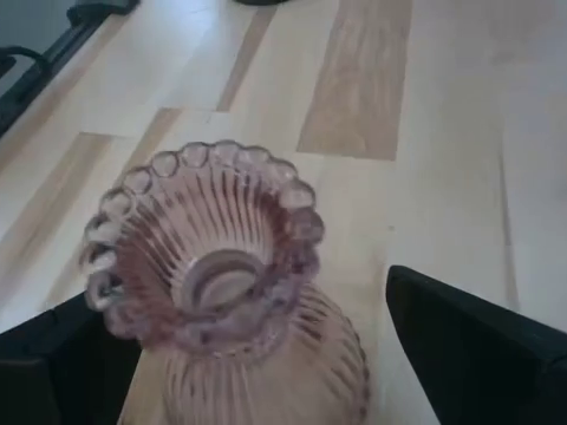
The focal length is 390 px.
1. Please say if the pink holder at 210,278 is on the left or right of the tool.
Easy: left.
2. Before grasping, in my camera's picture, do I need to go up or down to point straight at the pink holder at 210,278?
The gripper should go up.
